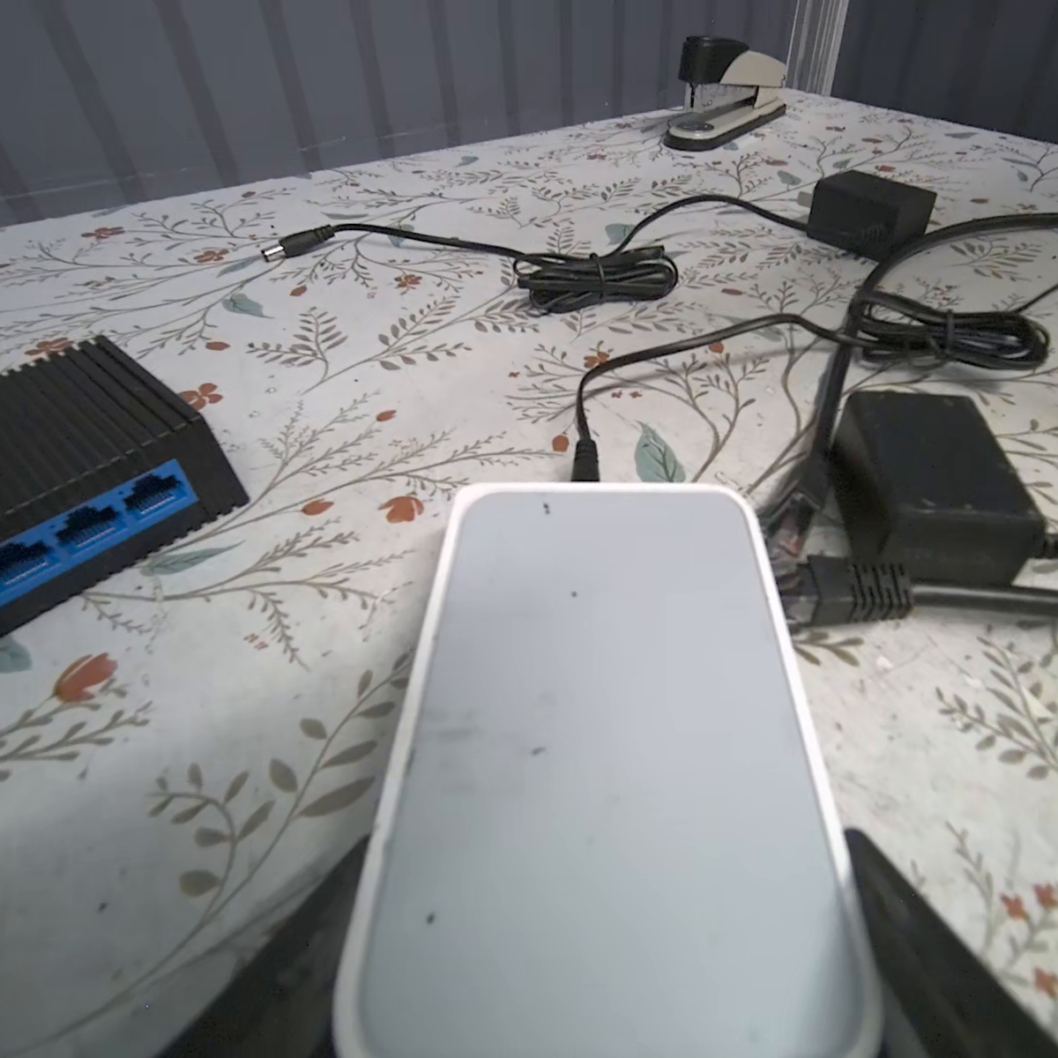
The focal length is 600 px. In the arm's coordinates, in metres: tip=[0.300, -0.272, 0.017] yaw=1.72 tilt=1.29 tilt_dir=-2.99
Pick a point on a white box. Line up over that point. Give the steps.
White box: pixel (588, 697)
Going straight down, the gripper lands at: (604, 873)
Offset right in the picture: about -0.003 m
Offset up in the picture: about 0.022 m
Picture right, in the arm's axes = (cos(yaw), sin(yaw)) = (cos(1.72), sin(1.72)) = (-0.149, 0.989)
Picture up, in the arm's axes = (-sin(yaw), cos(yaw)) = (-0.989, -0.149)
Move = offset right * picture right + offset up * picture up = -0.003 * (-0.149, 0.989) + 0.022 * (-0.989, -0.149) = (-0.021, -0.006) m
Goal = tip + move = (0.300, -0.272) + (-0.021, -0.006) = (0.279, -0.278) m
Length of the move = sqrt((-0.021)^2 + (-0.006)^2) = 0.022 m
Lined up before moving (within 0.02 m)? 0.022 >= 0.02, so no
